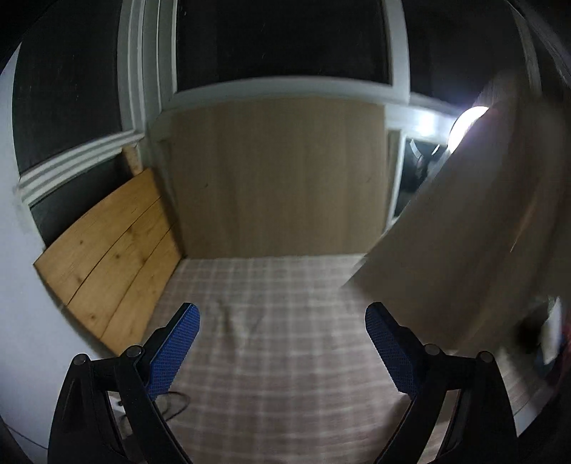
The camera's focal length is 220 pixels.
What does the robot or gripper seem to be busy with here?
Possibly handling a piece of fabric
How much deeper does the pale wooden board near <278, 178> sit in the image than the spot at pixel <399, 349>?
Approx. 437 millimetres
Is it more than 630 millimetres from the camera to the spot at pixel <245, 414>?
No
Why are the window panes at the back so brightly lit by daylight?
They aren't bright with daylight; the panes look dark, apart from a bright light or reflection on the right.
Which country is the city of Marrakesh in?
Marrakesh is in Morocco.
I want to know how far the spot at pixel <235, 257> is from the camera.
Approx. 605 millimetres
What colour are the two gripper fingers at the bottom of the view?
Black
